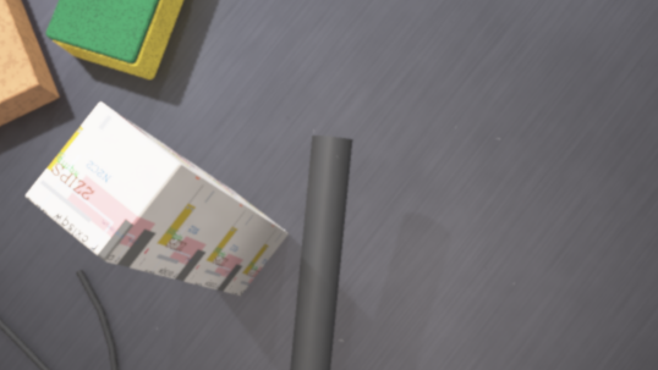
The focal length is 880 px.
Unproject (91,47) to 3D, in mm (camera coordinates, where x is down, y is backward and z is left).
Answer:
(-81, -535, 140)

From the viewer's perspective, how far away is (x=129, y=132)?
1.140 feet

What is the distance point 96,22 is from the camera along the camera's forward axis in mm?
537

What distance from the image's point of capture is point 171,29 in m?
0.565

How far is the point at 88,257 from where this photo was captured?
0.548 metres

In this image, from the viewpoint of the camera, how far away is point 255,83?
0.551 meters

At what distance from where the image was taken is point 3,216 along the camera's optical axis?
22.14 inches

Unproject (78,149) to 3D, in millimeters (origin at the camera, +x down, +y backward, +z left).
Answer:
(-14, -350, 97)

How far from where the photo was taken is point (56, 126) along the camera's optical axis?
0.568 meters

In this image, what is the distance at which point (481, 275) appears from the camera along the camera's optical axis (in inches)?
19.90

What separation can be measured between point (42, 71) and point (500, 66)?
0.928ft

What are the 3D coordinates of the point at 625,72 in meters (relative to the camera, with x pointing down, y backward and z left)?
(-0.067, -0.514, -0.175)

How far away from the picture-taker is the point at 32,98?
557mm
